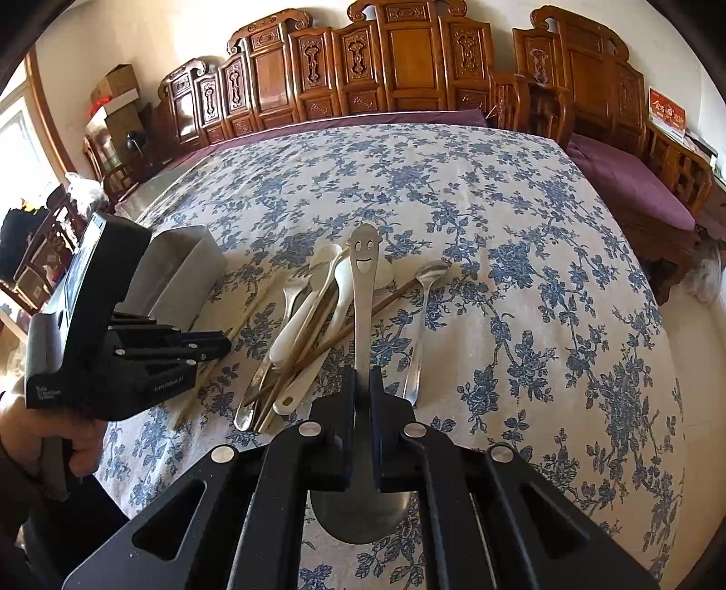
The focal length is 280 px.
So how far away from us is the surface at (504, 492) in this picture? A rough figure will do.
5 centimetres
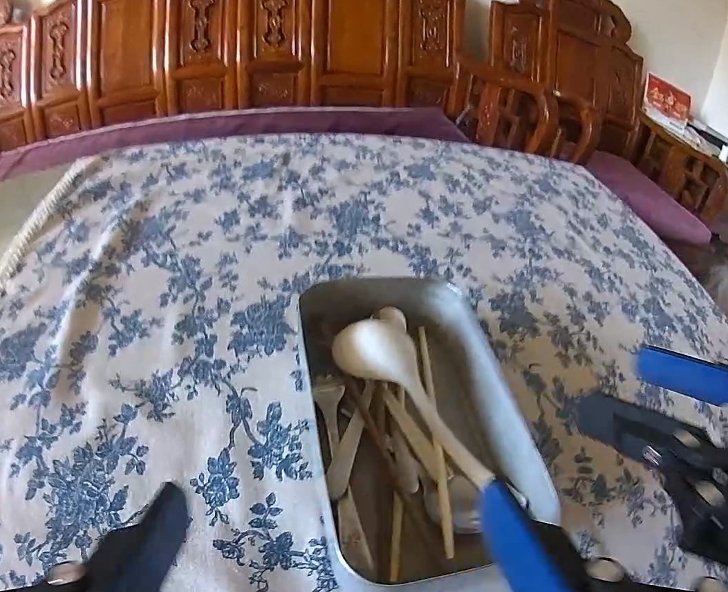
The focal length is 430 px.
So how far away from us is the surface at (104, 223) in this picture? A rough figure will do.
44 centimetres
